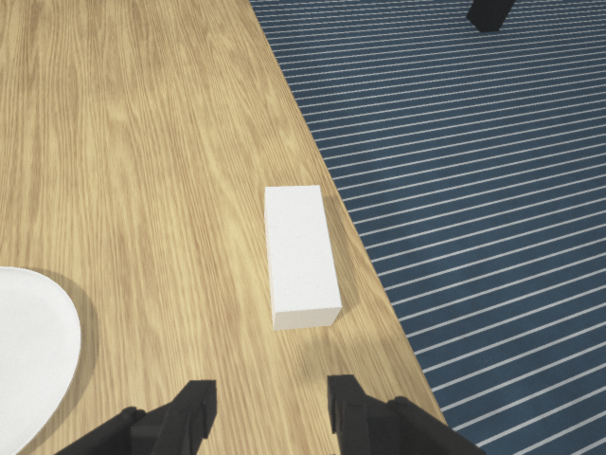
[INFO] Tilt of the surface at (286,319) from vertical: 0°
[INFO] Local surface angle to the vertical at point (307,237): 90°
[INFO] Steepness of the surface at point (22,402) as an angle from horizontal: 0°
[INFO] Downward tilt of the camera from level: 57°
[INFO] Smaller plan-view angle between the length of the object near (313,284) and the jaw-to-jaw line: 85°
